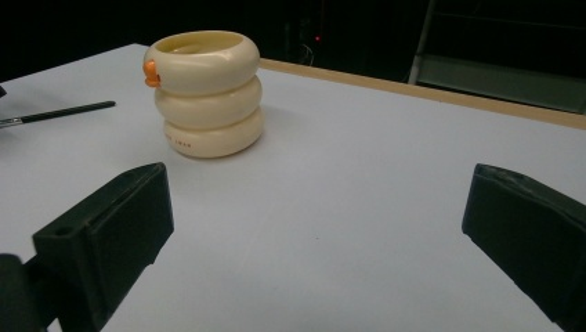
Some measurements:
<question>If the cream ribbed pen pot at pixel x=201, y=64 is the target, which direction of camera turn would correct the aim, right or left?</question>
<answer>Left.</answer>
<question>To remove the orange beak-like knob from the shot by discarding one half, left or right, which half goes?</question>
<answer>Left.</answer>
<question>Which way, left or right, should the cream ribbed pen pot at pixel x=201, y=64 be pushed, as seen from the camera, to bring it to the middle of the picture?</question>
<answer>Right.</answer>
